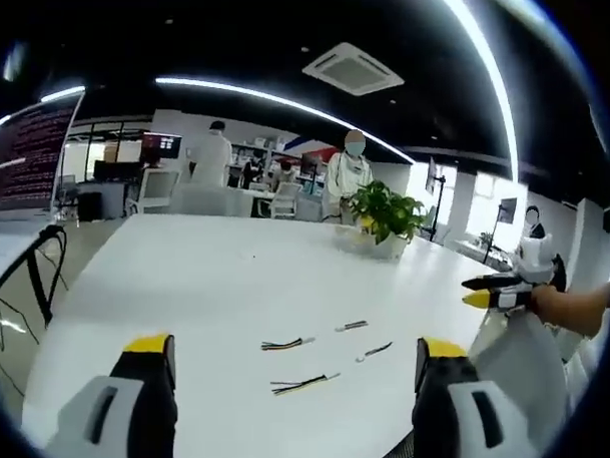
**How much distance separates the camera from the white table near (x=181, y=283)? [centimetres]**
39

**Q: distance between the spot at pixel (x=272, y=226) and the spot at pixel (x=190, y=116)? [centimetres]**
531

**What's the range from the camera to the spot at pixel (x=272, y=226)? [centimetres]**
110

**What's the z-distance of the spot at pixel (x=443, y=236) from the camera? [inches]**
184

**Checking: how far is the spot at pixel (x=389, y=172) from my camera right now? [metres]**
6.29

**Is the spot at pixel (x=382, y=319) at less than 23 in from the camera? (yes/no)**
Yes.

